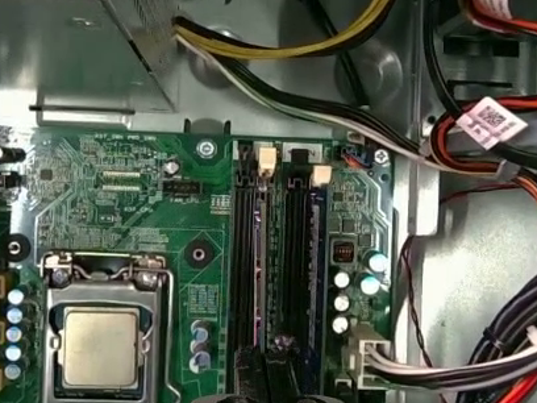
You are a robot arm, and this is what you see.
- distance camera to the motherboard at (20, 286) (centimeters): 21.0
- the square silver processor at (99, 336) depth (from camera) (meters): 0.207
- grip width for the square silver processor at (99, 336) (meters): 0.031
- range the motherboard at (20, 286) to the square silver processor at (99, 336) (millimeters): 38
